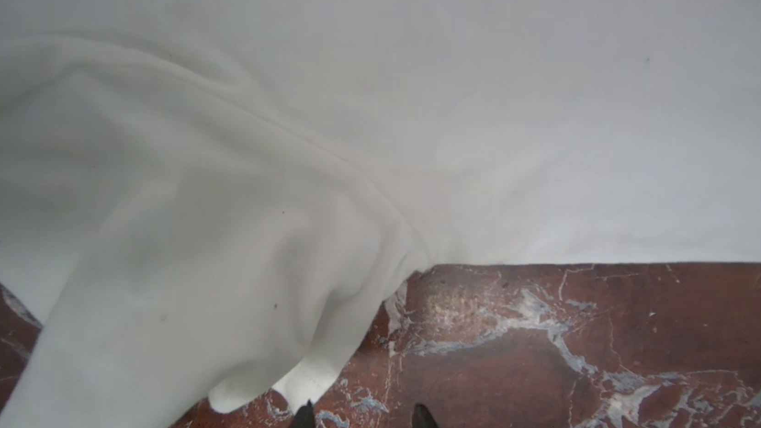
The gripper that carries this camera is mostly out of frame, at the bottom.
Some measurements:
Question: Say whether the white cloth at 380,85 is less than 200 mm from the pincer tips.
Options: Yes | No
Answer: Yes

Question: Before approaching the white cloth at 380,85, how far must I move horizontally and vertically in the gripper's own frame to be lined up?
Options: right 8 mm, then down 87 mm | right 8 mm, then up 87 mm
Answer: right 8 mm, then up 87 mm

